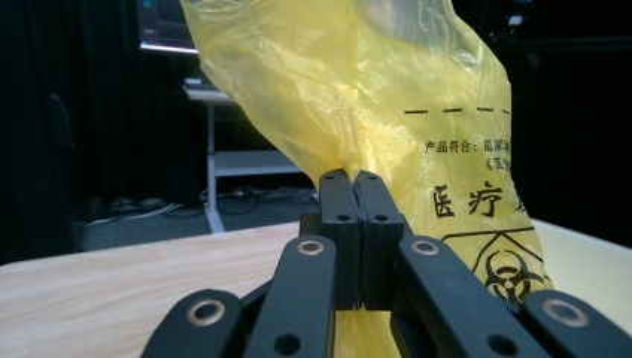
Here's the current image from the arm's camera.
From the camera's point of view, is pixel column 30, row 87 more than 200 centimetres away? No
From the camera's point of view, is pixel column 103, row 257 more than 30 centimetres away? Yes
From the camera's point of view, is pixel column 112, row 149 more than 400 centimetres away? No
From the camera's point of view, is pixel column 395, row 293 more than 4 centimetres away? Yes
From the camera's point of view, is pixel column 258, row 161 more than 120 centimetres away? Yes
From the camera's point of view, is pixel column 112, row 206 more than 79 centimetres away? Yes
